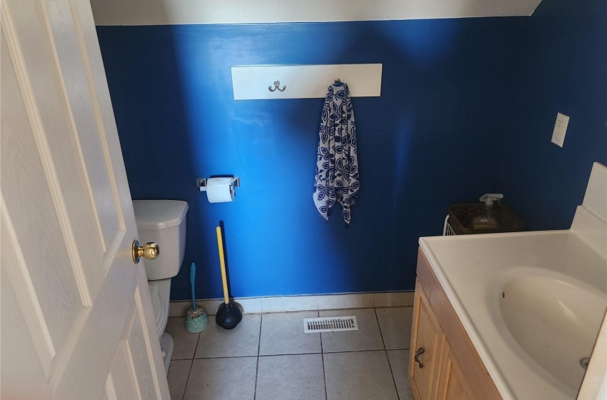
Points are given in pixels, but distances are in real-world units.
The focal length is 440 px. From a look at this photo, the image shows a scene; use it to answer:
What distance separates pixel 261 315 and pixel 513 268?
4.70 feet

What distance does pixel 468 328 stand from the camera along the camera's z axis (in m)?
1.12

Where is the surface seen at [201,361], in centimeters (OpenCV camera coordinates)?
(-49, 77, 211)

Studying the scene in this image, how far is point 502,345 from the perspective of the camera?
105 cm

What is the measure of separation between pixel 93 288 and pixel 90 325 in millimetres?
72

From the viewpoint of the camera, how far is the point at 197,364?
2088mm

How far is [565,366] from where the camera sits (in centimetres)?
110

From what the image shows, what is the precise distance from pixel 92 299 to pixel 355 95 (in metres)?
1.40

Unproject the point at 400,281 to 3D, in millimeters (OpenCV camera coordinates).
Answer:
(528, 443, 2375)

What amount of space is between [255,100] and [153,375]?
1.17 metres

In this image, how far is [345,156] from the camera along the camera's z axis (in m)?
1.97

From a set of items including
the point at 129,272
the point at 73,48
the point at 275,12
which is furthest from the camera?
the point at 275,12

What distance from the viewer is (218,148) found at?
2.01 m

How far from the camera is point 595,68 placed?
142 cm

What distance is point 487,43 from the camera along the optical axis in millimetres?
1861

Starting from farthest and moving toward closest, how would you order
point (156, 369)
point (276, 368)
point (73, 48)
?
1. point (276, 368)
2. point (156, 369)
3. point (73, 48)

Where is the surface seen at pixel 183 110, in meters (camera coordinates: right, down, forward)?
(-0.53, -0.40, 1.93)

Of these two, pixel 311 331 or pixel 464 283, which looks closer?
pixel 464 283

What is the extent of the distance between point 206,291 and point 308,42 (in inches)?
54.0

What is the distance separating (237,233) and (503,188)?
1306 mm

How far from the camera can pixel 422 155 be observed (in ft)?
6.76

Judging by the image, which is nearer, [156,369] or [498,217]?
[156,369]

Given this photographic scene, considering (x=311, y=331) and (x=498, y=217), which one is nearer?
(x=498, y=217)
